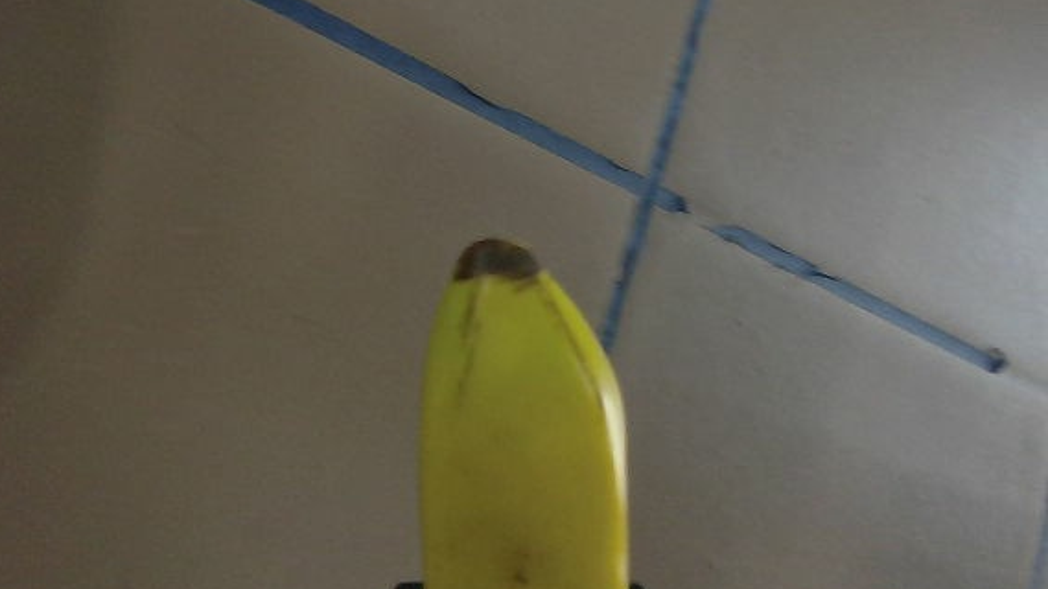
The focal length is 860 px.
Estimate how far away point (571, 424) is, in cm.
12.5
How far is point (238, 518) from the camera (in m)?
0.320
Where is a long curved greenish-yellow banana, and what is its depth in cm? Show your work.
Position in the image: (522, 402)
Opposite edges: (422, 426), (623, 426)
Apparent size = 623 - 422 = 201 px
Real size ≈ 3.0 cm
Depth = focal length * real size / apparent size = 860 * 3.0 / 201 = 12.8 cm
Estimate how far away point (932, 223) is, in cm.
44.6
